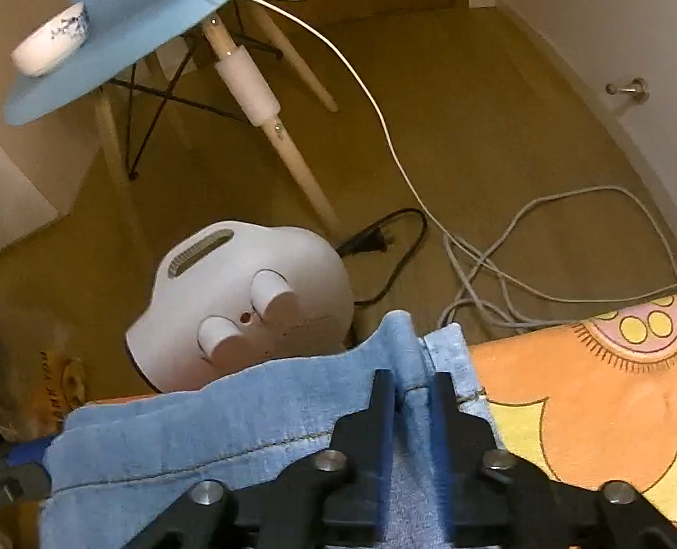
1. Need depth of the spot at pixel x=575, y=390 from the camera.
A. 4.7 inches B. 2.1 inches
A
2. Compute the depth of the spot at pixel x=211, y=513 in camera coordinates.
A. 2.5 inches B. 0.8 inches C. 1.4 inches
A
3. What distance separates the spot at pixel x=190, y=86 from the camera?
A. 27.1 inches B. 67.6 inches C. 106.8 inches D. 42.8 inches
D
4. what depth is the spot at pixel x=76, y=197 at
A. 25.7 inches B. 38.7 inches
B
5. Camera-wise, the spot at pixel x=582, y=77 or the spot at pixel x=567, y=522, which is closer?
A. the spot at pixel x=582, y=77 B. the spot at pixel x=567, y=522
B
6. how far the spot at pixel x=211, y=513 from the spot at pixel x=575, y=390
A. 4.8 inches B. 2.8 inches C. 1.6 inches
A
